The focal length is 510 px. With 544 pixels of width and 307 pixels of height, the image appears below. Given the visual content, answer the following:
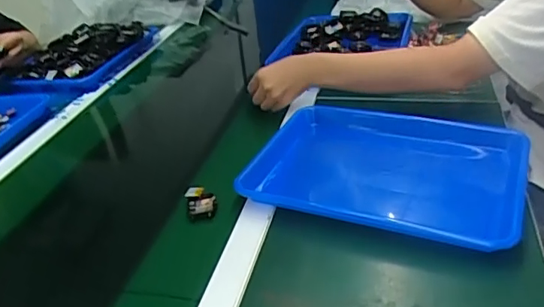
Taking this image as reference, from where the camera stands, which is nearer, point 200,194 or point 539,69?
point 200,194

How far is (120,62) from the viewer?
113.8 centimetres

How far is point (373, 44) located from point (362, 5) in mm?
154

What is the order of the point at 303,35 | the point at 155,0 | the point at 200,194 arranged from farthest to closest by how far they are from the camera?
1. the point at 155,0
2. the point at 303,35
3. the point at 200,194

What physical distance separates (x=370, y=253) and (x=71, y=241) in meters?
1.835

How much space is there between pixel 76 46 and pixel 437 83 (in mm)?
769

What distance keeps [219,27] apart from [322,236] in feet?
3.113

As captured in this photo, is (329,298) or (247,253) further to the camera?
(247,253)

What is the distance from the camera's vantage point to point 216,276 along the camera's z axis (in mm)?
533

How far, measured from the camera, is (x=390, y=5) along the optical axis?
1.230 meters

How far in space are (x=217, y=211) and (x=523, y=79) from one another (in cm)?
50.0

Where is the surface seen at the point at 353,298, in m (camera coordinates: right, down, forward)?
(0.080, 0.142, 0.501)

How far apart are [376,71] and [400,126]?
0.339 feet

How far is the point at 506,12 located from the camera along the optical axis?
69.7cm

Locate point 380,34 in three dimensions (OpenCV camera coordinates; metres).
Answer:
(0.224, -0.245, 1.051)

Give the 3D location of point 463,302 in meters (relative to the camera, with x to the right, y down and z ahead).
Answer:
(0.184, 0.142, 0.489)

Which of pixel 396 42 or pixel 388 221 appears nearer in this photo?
pixel 388 221

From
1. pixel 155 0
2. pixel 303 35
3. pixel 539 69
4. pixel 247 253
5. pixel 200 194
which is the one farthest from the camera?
pixel 155 0

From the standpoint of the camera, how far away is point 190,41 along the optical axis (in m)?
1.388

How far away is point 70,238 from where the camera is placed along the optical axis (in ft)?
6.965

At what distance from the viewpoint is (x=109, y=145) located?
248.8cm

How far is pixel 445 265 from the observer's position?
54.5 centimetres

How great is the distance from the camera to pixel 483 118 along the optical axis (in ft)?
2.768
